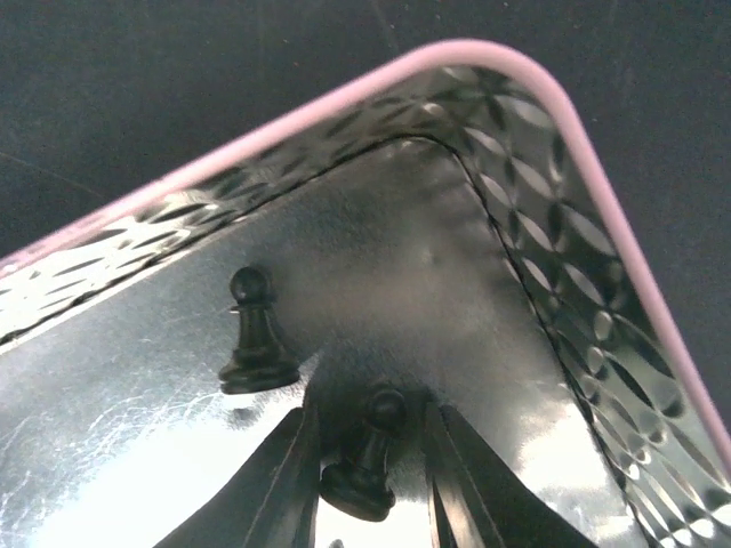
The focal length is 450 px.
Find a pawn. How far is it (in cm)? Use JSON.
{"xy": [354, 485], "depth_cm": 9.1}
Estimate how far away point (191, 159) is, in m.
0.096
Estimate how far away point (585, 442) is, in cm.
9.9
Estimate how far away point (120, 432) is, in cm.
9.7
